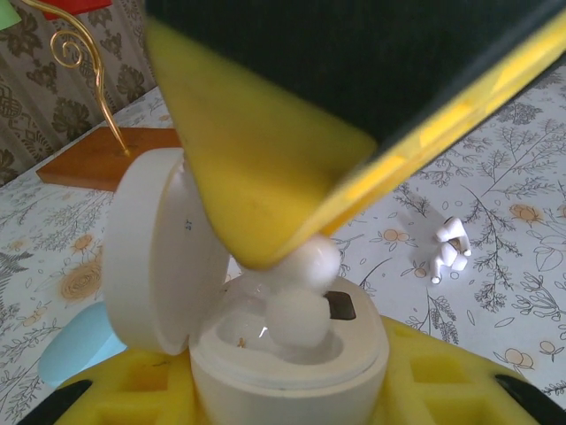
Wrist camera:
Prompt: Does the table seen at x=522, y=159 appear deeper in the image than pixel x=479, y=32? Return JSON.
Response: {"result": true}

Prompt: distance from camera to the charging case seen at x=293, y=371? Report lengths in inches. Return JSON.
Response: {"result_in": 2.1}

Prompt: In this picture, how far from the camera is pixel x=493, y=296? Report lengths in inches. Return JSON.
Response: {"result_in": 8.8}

Prompt: dist the charging case seen at x=293, y=371 to the table seen at x=522, y=159? Report lengths in inches. Return JSON.
Response: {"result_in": 14.0}

Prompt: Which has the larger distance to the camera, pixel x=511, y=333 or pixel x=450, y=264? Return JSON.
Response: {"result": "pixel x=450, y=264"}

Prompt: Of pixel x=349, y=111 and pixel x=467, y=315, which one is farther from the camera? Return JSON.
Response: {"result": "pixel x=467, y=315"}

Prompt: From this vantage point, how far off is pixel x=538, y=333? Report lengths in inches. Return JSON.
Response: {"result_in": 7.9}

